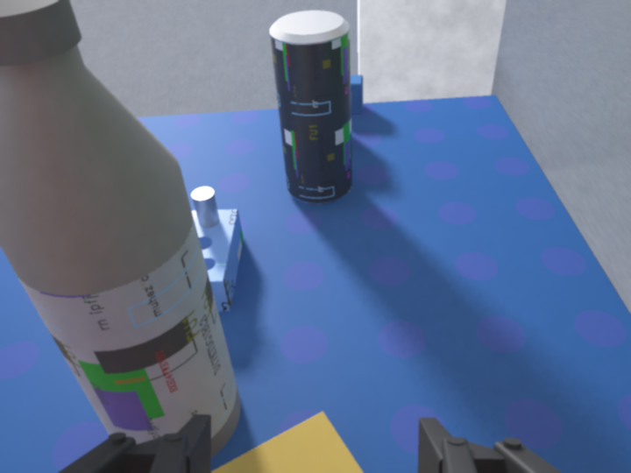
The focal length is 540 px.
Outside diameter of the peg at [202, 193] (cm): 1.5 cm
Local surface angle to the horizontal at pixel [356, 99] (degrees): 90°
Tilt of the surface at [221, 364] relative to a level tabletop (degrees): 90°
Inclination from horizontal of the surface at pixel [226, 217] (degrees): 0°
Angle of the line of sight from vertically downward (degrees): 50°
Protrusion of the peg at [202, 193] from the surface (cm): 2.4 cm
